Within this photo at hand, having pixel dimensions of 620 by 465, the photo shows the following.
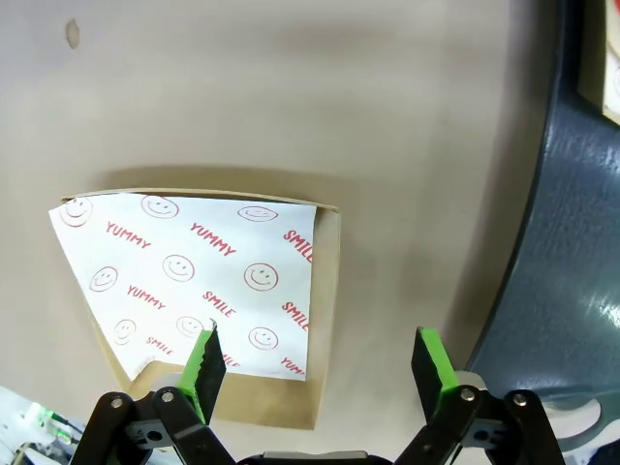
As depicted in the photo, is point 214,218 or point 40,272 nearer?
point 214,218

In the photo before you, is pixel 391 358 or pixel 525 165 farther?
pixel 391 358

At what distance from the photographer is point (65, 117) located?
5.93 inches

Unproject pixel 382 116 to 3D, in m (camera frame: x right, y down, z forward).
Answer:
(0.031, -0.054, 0.145)

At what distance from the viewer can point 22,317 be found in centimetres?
22.2

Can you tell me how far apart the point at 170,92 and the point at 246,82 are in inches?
1.45

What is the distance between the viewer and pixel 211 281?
0.184m

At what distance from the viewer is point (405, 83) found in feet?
0.453

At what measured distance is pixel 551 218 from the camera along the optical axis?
152mm

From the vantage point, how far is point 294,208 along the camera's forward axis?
0.153m

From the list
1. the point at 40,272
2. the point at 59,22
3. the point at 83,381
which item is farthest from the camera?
the point at 83,381

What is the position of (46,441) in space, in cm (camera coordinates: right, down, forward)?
(-52.3, 39.8, 47.0)

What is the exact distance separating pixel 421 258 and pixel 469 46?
10.6 cm

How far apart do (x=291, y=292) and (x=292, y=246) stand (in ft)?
0.091

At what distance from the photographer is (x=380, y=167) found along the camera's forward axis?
0.155 m

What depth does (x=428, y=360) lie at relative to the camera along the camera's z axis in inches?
4.31

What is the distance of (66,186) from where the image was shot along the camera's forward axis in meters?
0.168

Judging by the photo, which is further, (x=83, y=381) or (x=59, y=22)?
(x=83, y=381)

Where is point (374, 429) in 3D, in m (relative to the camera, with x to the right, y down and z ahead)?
(0.049, 0.145, 0.241)

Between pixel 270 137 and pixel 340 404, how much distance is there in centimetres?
18.2

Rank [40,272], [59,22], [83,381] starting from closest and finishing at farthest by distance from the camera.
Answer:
1. [59,22]
2. [40,272]
3. [83,381]

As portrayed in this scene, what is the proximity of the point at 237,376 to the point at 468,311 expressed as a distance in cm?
15.0

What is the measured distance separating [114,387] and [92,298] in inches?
5.21
